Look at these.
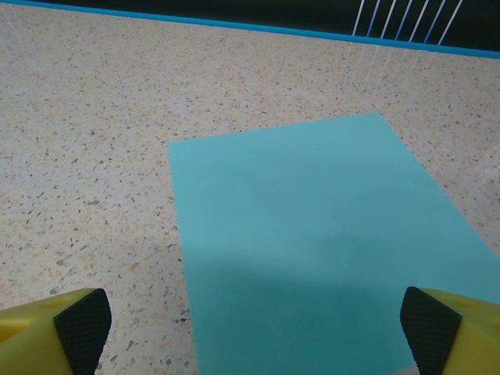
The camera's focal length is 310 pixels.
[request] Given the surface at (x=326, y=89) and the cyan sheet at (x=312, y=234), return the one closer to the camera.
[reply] the cyan sheet at (x=312, y=234)
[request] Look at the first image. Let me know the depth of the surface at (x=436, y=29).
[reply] About 0.362 metres from the camera.
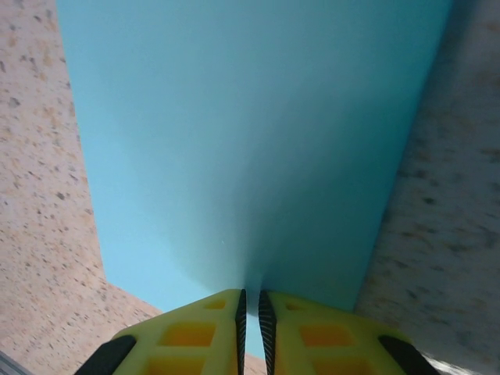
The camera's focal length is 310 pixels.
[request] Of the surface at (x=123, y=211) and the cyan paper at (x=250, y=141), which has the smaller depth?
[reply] The cyan paper at (x=250, y=141) is the nearer one.
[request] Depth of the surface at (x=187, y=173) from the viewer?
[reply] Looks like 0.085 metres.
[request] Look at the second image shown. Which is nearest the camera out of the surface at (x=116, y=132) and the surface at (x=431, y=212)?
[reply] The surface at (x=431, y=212) is closer.
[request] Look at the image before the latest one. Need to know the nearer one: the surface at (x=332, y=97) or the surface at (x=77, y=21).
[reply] The surface at (x=332, y=97).
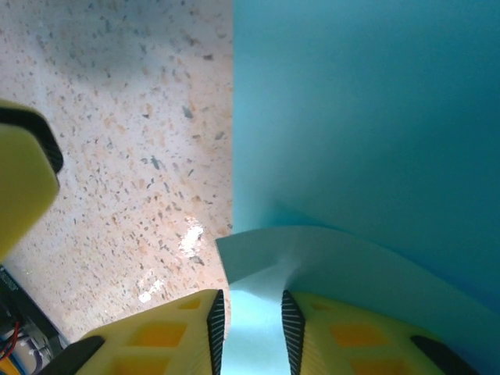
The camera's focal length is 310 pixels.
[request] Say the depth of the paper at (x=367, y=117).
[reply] That's 0.059 metres.
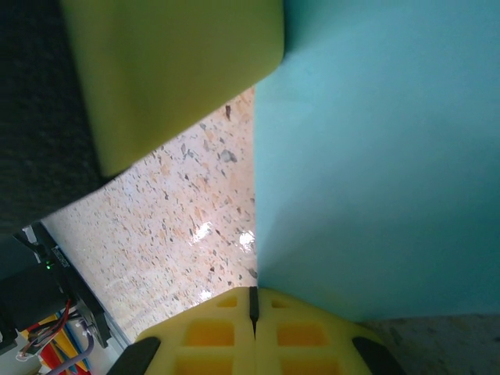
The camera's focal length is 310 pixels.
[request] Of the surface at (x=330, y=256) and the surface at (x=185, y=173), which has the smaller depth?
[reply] Looks like the surface at (x=330, y=256).
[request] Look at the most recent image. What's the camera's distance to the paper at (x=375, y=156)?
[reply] 0.053 metres.
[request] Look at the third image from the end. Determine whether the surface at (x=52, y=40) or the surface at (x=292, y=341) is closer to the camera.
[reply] That's the surface at (x=292, y=341).
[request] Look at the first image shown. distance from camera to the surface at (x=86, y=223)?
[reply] The depth is 0.196 metres.
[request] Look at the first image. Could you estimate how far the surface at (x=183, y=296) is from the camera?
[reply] Estimated at 0.169 metres.
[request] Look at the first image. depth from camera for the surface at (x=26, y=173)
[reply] Its depth is about 0.220 metres.
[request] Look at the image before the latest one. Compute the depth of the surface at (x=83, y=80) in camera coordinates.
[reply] I'd estimate 0.114 metres.
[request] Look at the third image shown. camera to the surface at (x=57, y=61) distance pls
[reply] Somewhere near 0.121 metres.
